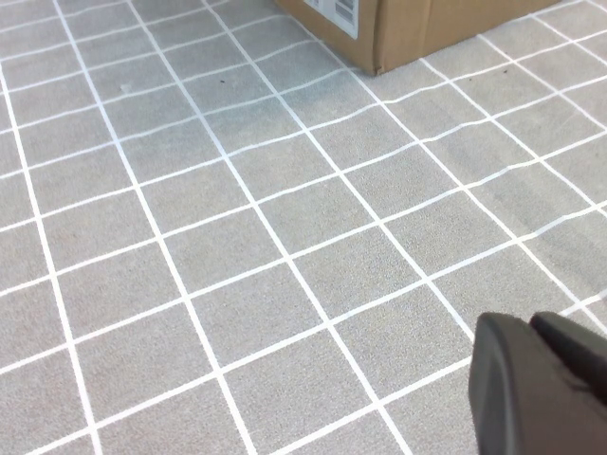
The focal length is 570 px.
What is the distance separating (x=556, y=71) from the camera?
35.3 centimetres

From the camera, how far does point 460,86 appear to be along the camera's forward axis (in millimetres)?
346

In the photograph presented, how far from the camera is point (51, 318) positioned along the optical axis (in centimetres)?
24.7

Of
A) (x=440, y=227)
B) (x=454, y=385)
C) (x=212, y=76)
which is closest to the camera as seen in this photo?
(x=454, y=385)

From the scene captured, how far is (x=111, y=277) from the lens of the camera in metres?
0.260

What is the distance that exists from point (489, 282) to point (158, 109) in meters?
0.210

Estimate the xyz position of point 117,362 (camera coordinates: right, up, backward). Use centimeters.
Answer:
(-7.3, -4.9, -23.2)

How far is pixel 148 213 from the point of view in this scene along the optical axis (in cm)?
28.5

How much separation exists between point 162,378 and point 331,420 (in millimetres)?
68

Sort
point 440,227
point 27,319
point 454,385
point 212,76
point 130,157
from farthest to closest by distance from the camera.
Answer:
point 212,76, point 130,157, point 440,227, point 27,319, point 454,385

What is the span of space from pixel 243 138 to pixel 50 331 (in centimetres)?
14.3

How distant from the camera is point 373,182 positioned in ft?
0.969

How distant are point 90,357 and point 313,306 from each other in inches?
3.67

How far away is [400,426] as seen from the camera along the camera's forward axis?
212 mm

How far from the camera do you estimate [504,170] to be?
0.980ft

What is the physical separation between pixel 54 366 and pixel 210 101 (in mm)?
180

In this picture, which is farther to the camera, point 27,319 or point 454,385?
point 27,319

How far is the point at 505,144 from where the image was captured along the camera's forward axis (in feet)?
1.023

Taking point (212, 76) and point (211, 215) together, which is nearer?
point (211, 215)

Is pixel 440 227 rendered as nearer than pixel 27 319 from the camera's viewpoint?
No

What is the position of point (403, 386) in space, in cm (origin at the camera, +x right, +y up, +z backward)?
(4.0, -5.6, -22.2)

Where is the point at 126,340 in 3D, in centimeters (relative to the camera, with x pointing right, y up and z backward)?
(-7.2, -4.1, -23.9)

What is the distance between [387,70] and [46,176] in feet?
0.680
